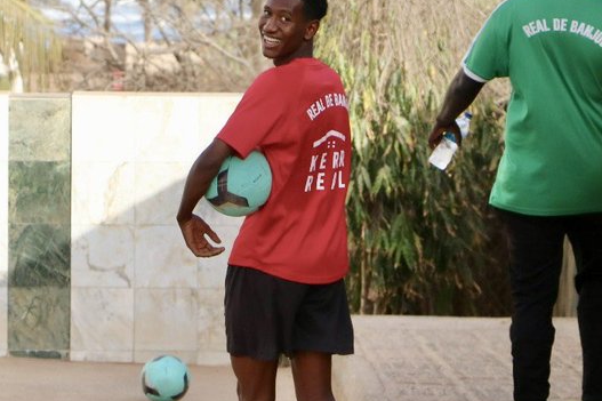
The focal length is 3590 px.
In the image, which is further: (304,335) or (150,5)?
(150,5)

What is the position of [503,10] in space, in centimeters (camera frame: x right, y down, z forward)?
(69, -65, 1229)

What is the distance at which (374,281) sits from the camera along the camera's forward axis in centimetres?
2371

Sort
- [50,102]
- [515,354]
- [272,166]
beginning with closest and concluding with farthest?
[272,166] → [515,354] → [50,102]

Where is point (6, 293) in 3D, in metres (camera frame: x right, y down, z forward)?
(-1.81, 0.57, 21.99)

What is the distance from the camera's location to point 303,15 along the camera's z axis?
10859mm

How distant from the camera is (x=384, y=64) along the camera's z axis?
24.4 metres

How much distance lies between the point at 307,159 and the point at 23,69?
26441 millimetres

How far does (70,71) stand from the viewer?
59.3 meters

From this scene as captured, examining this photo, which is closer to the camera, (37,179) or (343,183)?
(343,183)

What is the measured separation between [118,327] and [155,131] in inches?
49.1

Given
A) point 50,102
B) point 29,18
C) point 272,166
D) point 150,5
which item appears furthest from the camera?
point 150,5

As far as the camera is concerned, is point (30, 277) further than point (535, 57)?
Yes

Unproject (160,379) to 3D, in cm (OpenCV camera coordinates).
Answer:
(-75, 95, 1906)

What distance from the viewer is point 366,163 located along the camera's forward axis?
2348 cm

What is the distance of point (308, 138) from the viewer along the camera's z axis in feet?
35.1

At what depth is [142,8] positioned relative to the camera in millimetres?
51986

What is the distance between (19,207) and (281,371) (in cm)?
199

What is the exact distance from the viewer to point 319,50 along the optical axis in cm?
2465

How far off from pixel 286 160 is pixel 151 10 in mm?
40461

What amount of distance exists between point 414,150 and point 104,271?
2.58 meters

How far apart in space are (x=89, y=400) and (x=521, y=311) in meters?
7.00

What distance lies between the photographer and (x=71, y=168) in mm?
21810
